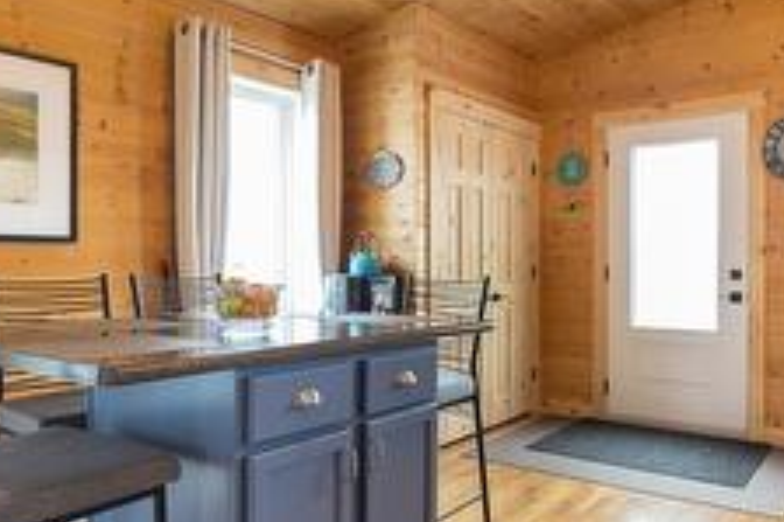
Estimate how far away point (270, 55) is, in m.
3.832
